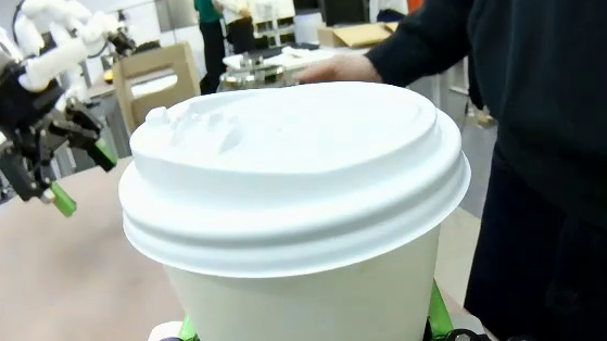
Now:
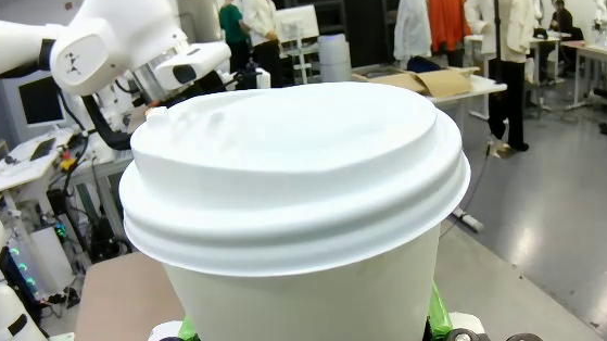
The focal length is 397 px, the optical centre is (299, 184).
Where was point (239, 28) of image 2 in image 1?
[213, 8]
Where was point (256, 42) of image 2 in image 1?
[229, 20]
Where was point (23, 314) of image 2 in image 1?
out of view
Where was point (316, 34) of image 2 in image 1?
[292, 14]
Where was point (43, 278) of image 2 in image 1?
hidden
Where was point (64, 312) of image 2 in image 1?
hidden
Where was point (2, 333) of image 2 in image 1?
out of view
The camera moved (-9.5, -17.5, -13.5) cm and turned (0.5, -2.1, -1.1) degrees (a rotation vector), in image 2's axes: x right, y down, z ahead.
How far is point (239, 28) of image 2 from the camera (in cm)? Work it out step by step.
Match in image 1: (213, 8)
Lens distortion: too large to triangulate
Depth by eye: about 429.2 cm
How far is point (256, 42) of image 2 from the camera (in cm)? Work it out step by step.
Match in image 1: (229, 20)
Lens distortion: too large to triangulate
Depth by eye: about 408.0 cm
